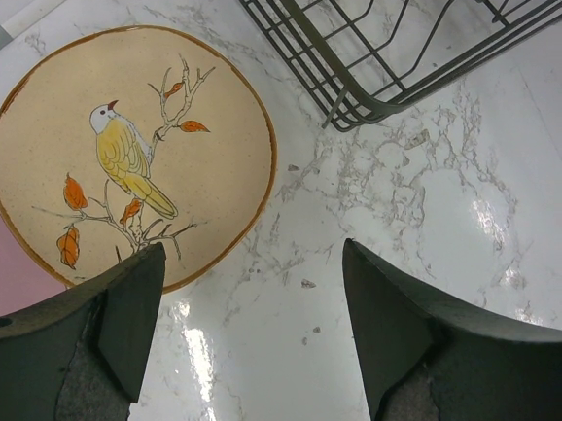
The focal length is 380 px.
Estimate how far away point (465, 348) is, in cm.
6.1
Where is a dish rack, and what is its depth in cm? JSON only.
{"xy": [372, 40], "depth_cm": 32.6}
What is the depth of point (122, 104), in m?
0.292
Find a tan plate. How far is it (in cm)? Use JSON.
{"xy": [132, 142], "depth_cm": 28.7}
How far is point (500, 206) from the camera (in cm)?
30.5
